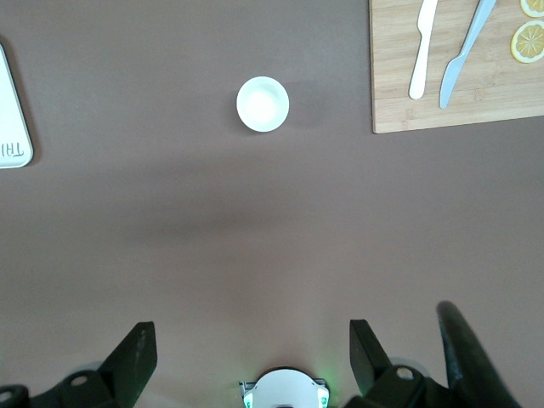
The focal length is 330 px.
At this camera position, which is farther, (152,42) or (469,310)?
(469,310)

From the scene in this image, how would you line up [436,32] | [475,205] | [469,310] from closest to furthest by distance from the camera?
[436,32], [475,205], [469,310]

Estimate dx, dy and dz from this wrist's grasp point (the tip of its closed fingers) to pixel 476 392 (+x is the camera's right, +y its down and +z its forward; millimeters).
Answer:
(67, -8, -73)

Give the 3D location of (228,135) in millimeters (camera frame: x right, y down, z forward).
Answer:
(-79, -120, 567)

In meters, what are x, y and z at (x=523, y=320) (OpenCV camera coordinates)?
(0.505, 0.233, 0.660)

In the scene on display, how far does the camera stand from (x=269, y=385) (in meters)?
0.69

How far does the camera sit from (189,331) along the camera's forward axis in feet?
2.26

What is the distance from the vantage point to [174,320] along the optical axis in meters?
0.68

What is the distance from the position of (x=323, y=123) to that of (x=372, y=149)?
0.10m

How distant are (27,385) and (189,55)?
0.81m

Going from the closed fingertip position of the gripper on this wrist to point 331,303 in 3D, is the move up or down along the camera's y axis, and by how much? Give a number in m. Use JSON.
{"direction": "down", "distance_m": 0.138}

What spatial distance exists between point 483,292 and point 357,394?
348mm

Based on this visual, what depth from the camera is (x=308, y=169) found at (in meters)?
0.58

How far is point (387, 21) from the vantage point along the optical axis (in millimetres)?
495

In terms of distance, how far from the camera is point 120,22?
518mm

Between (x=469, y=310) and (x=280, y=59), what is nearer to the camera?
(x=280, y=59)

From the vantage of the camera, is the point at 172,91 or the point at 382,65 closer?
the point at 382,65

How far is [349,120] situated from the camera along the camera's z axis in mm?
554

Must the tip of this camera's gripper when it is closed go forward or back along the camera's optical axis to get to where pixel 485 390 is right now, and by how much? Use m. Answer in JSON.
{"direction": "back", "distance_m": 0.073}

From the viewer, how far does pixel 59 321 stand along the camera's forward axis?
690mm

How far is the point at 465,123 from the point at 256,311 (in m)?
0.52

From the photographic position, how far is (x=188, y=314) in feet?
2.22

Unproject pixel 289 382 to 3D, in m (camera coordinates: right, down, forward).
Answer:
(0.032, 0.372, 0.684)

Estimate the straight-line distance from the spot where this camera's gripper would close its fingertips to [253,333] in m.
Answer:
0.56

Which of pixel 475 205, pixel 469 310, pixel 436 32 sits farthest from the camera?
pixel 469 310

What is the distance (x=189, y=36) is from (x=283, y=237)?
14.85 inches

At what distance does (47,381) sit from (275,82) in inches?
32.13
